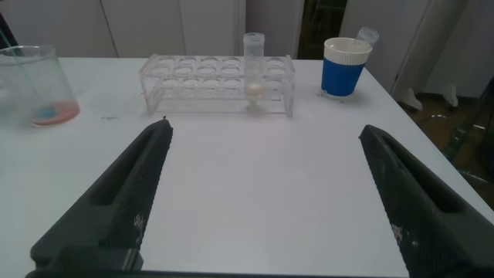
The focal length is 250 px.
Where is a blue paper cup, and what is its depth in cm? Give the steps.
Pixel: (347, 51)
Endpoints: (344, 97), (348, 38)
Size in the image = sqrt((348 - 344)^2 + (97 - 38)^2) = 59 px
Actual size: about 10.4 cm
Depth = focal length * actual size / size in the image = 250 * 10.4 / 59 = 44.1 cm
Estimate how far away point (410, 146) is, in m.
0.357
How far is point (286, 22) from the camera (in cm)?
114.0
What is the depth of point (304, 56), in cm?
242.3
